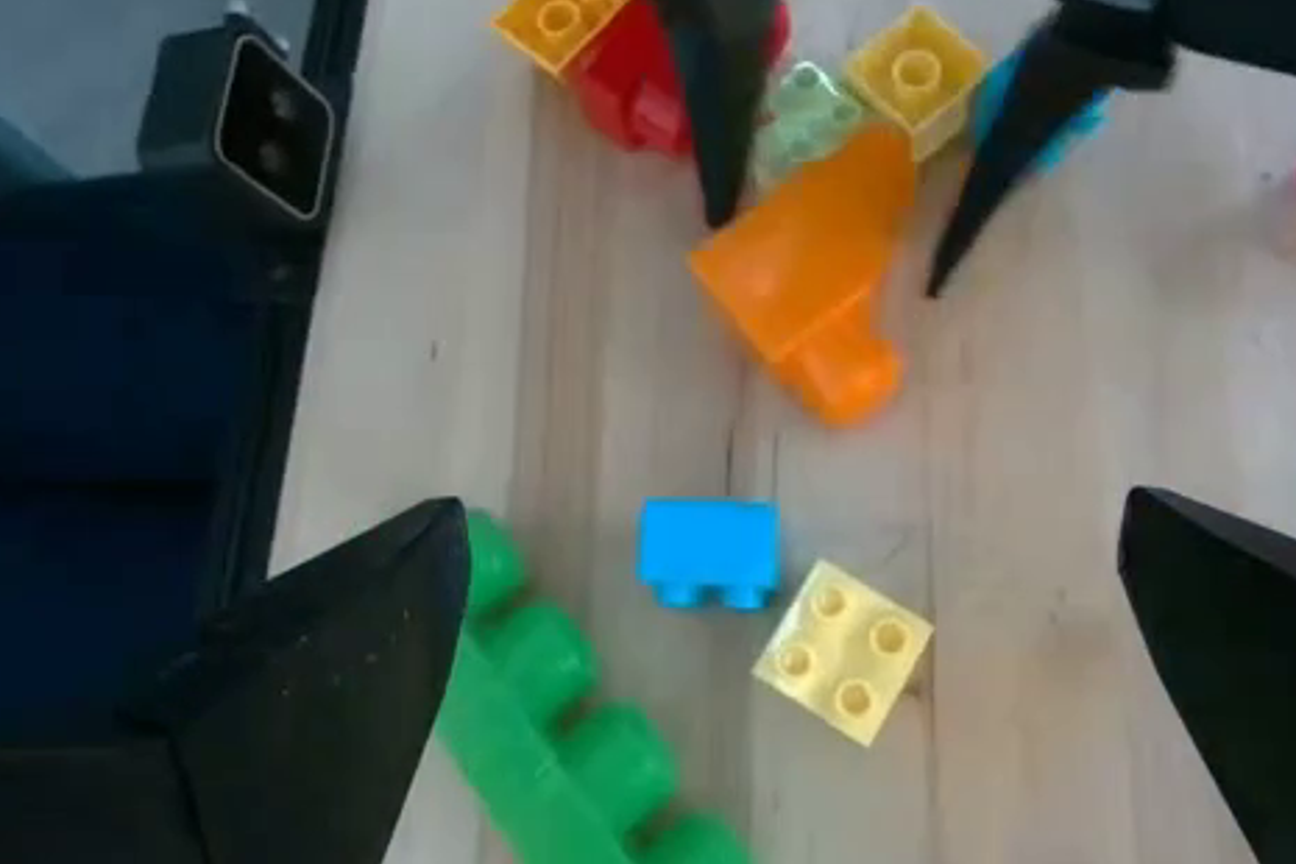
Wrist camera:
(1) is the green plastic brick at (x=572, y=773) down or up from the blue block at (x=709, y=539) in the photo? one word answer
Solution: Down.
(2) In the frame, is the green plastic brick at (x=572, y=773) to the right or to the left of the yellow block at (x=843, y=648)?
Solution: Left.
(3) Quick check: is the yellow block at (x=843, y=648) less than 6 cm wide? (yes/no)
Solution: Yes.
